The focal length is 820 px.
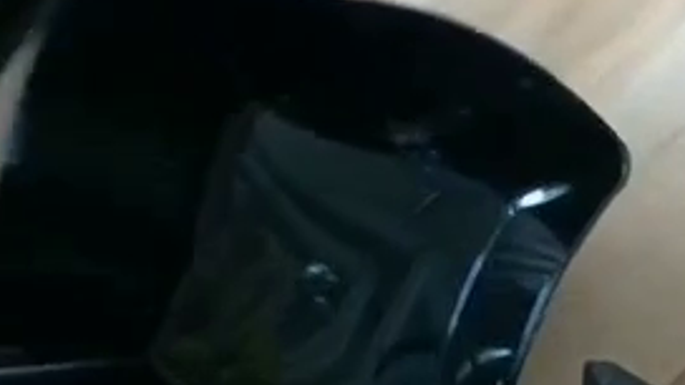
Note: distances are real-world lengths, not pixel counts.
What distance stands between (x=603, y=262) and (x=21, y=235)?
0.094m

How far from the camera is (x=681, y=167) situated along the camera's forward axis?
0.123 m

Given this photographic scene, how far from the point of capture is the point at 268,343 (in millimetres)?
147

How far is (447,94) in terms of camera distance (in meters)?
0.125

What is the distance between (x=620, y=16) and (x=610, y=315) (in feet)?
0.159

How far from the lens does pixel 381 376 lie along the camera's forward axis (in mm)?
138

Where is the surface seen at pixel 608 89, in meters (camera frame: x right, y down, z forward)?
(0.043, -0.017, 0.129)

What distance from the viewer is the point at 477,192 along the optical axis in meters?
0.135

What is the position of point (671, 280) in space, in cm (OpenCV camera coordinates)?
(5.1, 1.4, 12.2)

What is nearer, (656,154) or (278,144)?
(656,154)

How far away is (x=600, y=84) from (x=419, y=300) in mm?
46

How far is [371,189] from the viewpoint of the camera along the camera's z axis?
14.2 cm

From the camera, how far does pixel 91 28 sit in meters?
0.133

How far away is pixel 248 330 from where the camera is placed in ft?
0.487

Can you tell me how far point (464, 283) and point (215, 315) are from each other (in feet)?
0.155

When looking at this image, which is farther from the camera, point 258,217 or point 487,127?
point 258,217

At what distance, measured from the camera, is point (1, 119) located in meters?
0.174

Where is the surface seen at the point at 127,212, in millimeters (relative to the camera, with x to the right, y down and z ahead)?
(-37, 4, 146)

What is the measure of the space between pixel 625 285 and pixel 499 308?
20 mm

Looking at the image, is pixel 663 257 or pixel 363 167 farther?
pixel 363 167

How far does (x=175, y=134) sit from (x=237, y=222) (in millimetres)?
19
